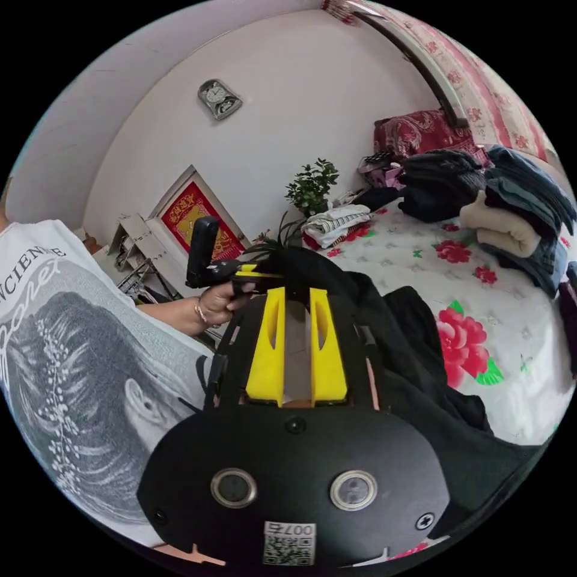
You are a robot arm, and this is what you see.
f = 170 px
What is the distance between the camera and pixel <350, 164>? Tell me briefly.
The distance between the lens and pixel <350, 164> is 1.29 meters.

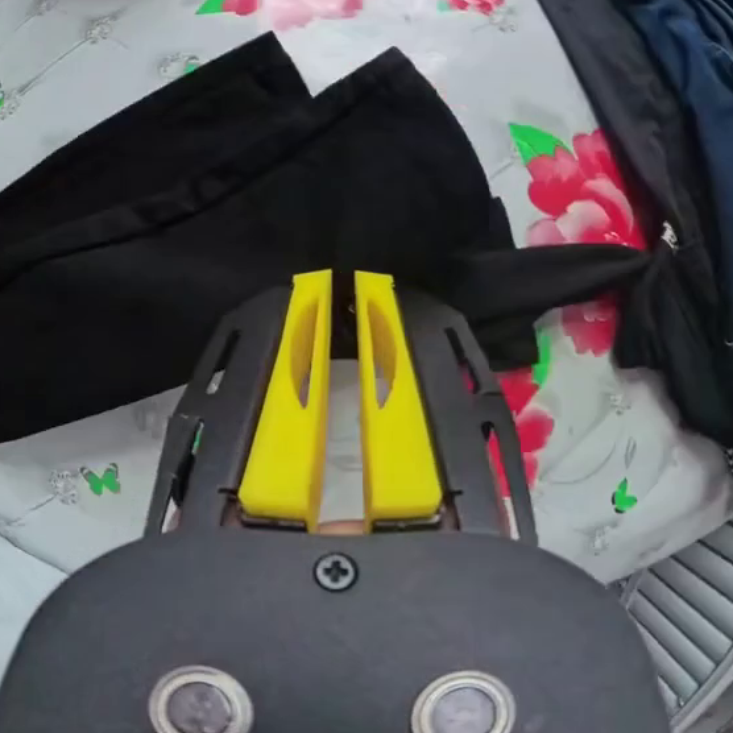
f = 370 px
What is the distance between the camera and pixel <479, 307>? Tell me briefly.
The distance between the lens and pixel <479, 307> is 0.26 meters.

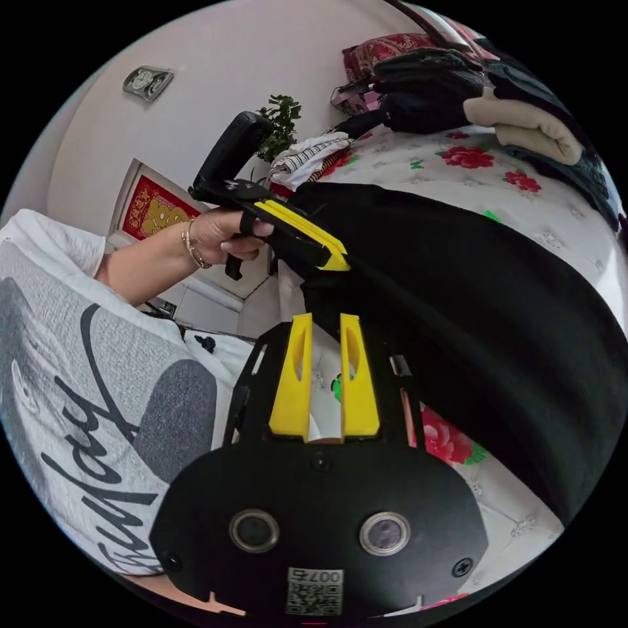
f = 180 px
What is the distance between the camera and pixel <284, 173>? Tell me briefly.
The distance between the lens and pixel <284, 173> is 0.65 meters.

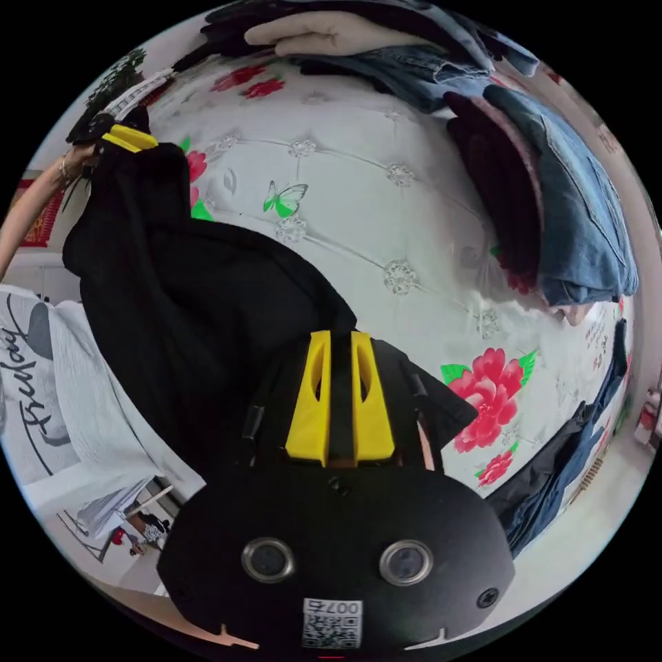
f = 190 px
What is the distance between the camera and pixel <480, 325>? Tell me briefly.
The distance between the lens and pixel <480, 325> is 0.19 meters.

